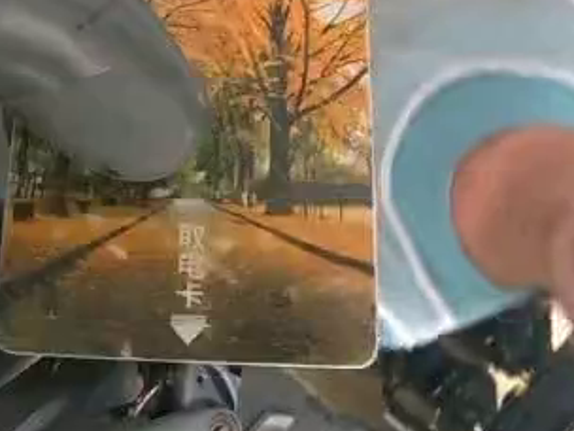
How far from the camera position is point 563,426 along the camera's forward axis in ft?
5.71

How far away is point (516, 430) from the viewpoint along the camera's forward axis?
69.94 inches

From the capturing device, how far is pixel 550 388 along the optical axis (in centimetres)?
179.2

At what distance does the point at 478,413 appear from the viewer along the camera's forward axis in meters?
1.87

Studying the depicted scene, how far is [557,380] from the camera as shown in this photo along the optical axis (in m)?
1.79
